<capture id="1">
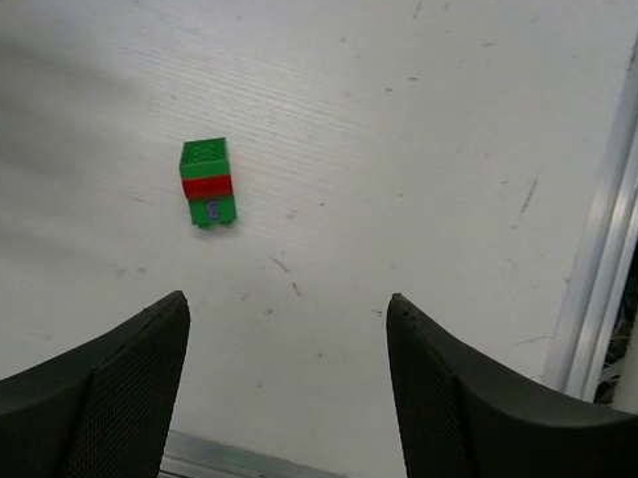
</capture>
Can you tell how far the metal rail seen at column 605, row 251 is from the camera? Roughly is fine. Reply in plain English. The camera is separated from the metal rail seen at column 605, row 251 by 17 in.
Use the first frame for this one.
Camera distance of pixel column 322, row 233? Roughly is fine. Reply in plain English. Looking through the camera, pixel column 322, row 233 is about 16 in away.
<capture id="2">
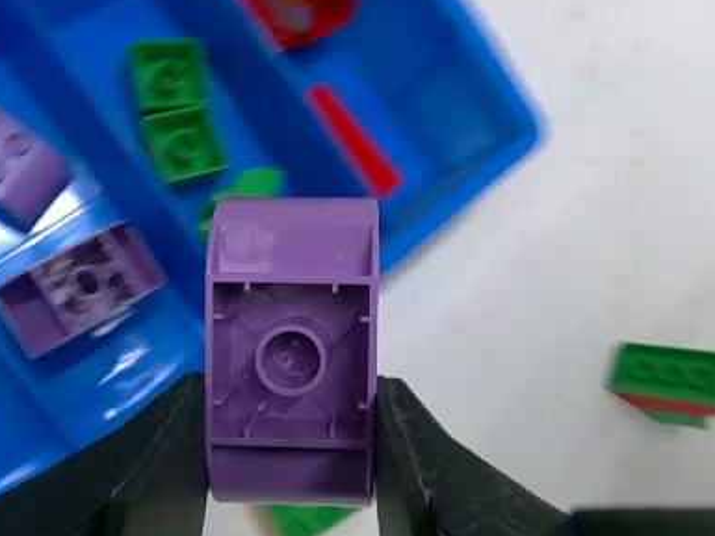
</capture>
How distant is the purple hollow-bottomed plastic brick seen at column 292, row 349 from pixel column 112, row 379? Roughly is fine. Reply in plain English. The purple hollow-bottomed plastic brick seen at column 292, row 349 lies at a distance from pixel column 112, row 379 of about 8 in.
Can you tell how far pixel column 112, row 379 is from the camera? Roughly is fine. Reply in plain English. Measured from the camera, pixel column 112, row 379 is 12 in away.
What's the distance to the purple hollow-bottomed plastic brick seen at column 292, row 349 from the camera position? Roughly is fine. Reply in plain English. The camera is separated from the purple hollow-bottomed plastic brick seen at column 292, row 349 by 5 in.
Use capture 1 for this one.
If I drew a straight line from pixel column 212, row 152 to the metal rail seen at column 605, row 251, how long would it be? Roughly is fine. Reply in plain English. The actual distance between pixel column 212, row 152 and the metal rail seen at column 605, row 251 is close to 13 in.
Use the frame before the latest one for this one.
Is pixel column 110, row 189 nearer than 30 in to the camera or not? yes
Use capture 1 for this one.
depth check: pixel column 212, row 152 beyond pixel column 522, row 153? no
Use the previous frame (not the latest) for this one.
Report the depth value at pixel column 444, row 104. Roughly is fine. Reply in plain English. The camera's distance to pixel column 444, row 104 comes out to 16 in.
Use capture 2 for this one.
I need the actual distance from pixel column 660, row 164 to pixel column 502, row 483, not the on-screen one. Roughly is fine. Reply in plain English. From pixel column 660, row 164 to pixel column 502, row 483 it is 19 in.
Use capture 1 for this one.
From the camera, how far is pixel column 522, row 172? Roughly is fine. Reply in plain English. Pixel column 522, row 172 lies at roughly 17 in from the camera.
